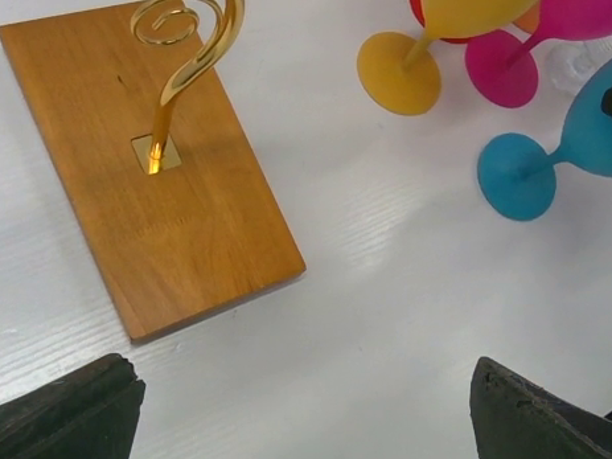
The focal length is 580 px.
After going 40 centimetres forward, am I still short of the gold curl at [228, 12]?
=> No
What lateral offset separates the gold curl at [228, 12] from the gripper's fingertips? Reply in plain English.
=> The off-center distance of the gold curl at [228, 12] from the gripper centerline is 1.5 inches to the left.
